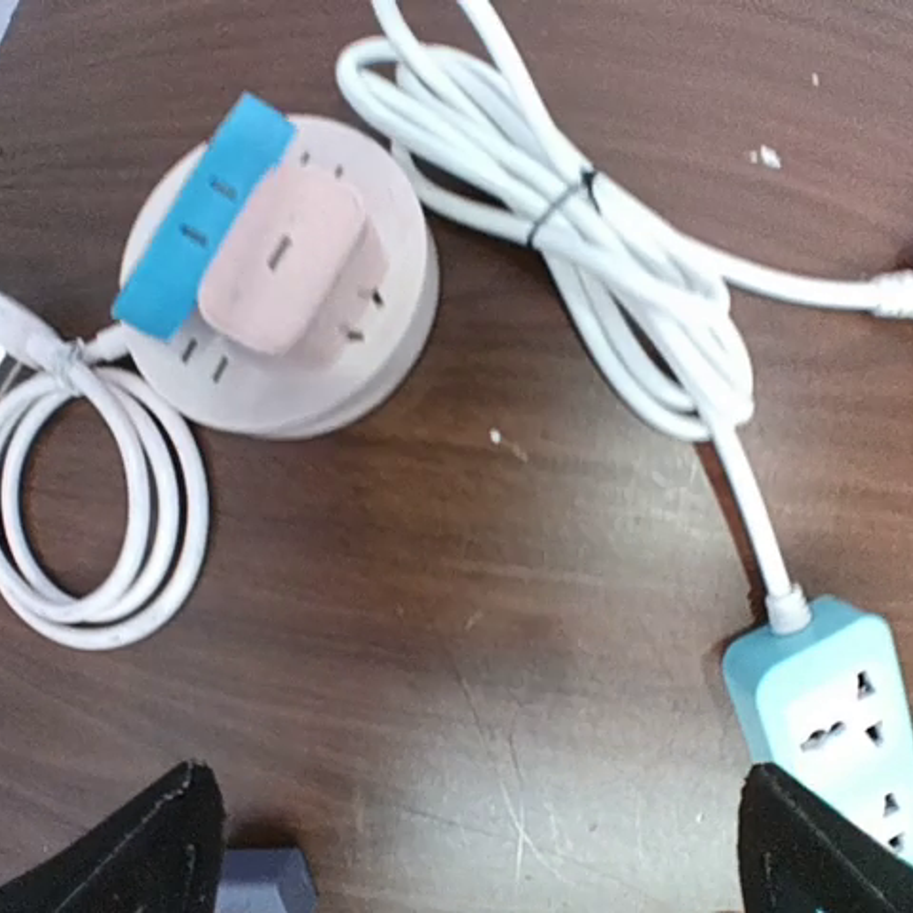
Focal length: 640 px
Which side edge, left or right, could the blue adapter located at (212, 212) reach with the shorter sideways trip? Left
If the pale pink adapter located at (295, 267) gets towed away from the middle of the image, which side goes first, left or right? Left
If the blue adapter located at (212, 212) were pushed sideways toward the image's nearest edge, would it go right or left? Left
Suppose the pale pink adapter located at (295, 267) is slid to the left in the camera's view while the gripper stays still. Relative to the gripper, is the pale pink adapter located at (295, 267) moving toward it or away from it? Away from it
